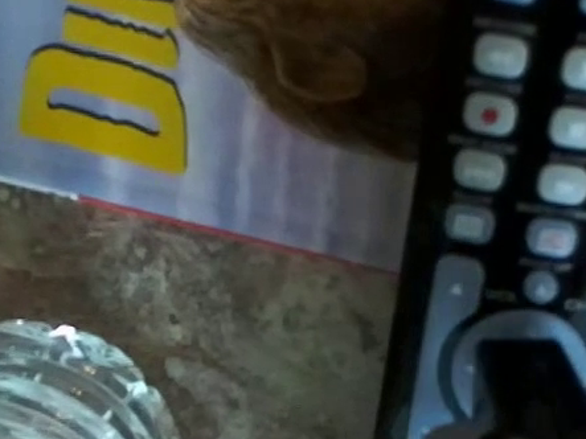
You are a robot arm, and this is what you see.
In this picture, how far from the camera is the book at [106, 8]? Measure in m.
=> 0.192 m.
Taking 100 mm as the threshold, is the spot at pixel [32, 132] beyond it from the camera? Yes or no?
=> Yes.
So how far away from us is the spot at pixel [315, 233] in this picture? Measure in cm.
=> 20.0 cm.
